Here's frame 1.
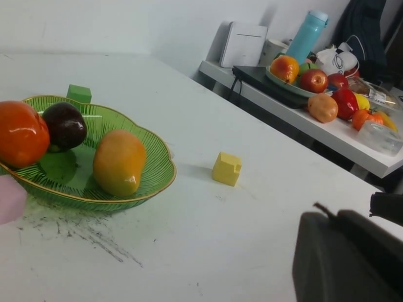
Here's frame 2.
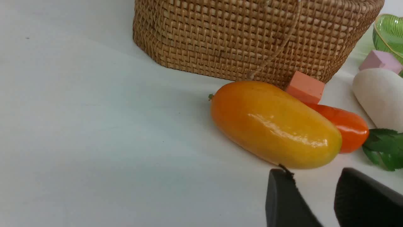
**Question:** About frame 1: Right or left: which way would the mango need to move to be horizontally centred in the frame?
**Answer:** Right.

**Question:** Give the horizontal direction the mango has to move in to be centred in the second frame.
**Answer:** Left.

